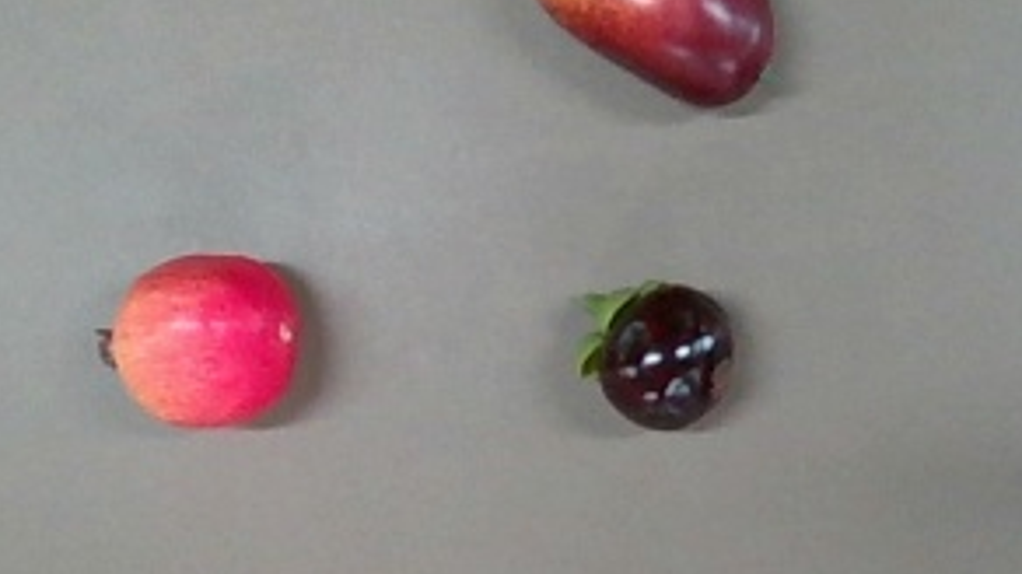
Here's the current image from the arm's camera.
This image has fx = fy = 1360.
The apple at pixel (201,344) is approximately 8.4 cm in width.
